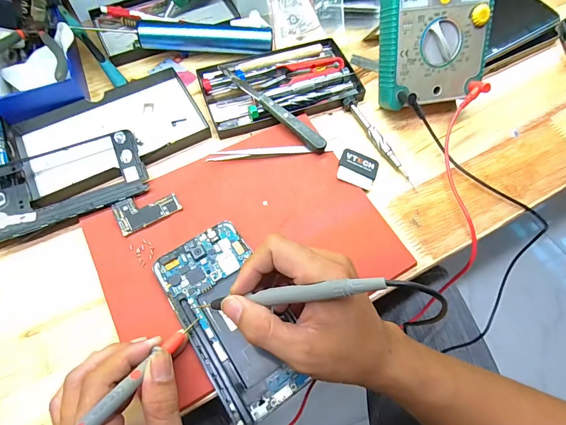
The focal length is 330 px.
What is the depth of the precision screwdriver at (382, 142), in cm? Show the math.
Edges: (345, 98), (413, 187)
Real size across the view ~ 11.8 cm
Size in the image = sqrt((413 - 345)**2 + (187 - 98)**2) = 112 px
Distance = focal length * real size / size in the image = 330 * 11.8 / 112 = 34.8 cm
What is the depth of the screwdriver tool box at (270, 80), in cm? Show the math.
Edges: (206, 105), (352, 66)
Real size across the view ~ 17.1 cm
Size in the image = sqrt((352 - 206)**2 + (105 - 66)**2) = 151 px
Distance = focal length * real size / size in the image = 330 * 17.1 / 151 = 37.4 cm
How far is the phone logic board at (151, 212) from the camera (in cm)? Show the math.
Edges: (116, 222), (175, 194)
Real size across the view ~ 5.9 cm
Size in the image = sqrt((175 - 116)**2 + (222 - 194)**2) = 65 px
Distance = focal length * real size / size in the image = 330 * 5.9 / 65 = 30.0 cm
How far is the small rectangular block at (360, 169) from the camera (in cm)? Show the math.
Edges: (339, 161), (376, 176)
Real size across the view ~ 4.1 cm
Size in the image = sqrt((376 - 339)**2 + (176 - 161)**2) = 40 px
Distance = focal length * real size / size in the image = 330 * 4.1 / 40 = 33.8 cm
